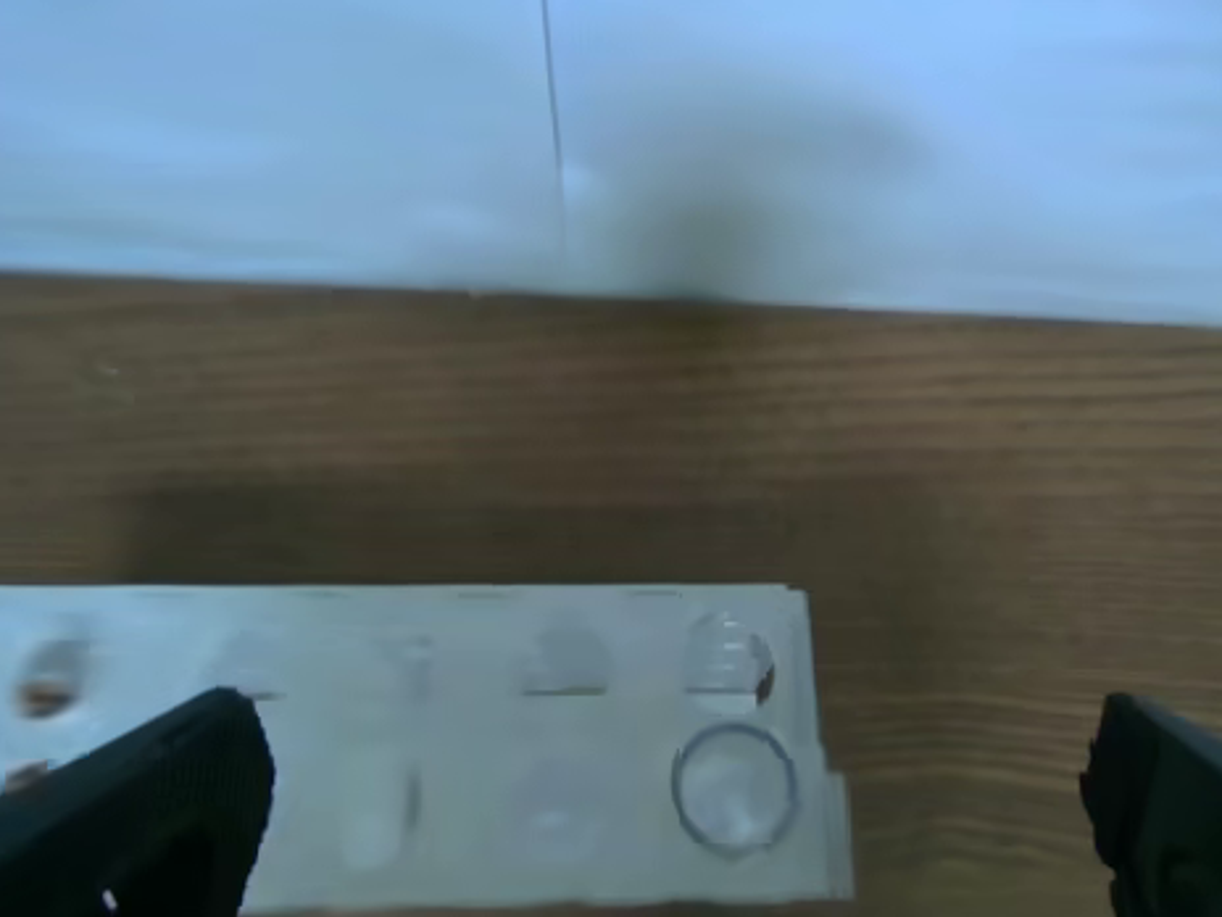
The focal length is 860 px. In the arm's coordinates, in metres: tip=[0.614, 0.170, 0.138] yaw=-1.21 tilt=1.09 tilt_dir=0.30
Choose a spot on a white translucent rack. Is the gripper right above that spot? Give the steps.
White translucent rack: pixel (549, 739)
Spot straight below the gripper: (668, 804)
Error right in the image: about -0.021 m
Error up in the image: about 0.011 m
Image right, in the arm's axes = (cos(yaw), sin(yaw)) = (cos(-1.21), sin(-1.21)) = (0.353, -0.936)
Image up, in the arm's axes = (-sin(yaw), cos(yaw)) = (0.936, 0.353)
Move = error right * image right + error up * image up = -0.021 * (0.353, -0.936) + 0.011 * (0.936, 0.353) = (0.003, 0.024) m
Goal = tip + move = (0.614, 0.170) + (0.003, 0.024) = (0.617, 0.194) m
Distance to move = sqrt(0.003^2 + 0.024^2) = 0.024 m
Lined up (within 0.02 m)? 0.024 >= 0.02, so no
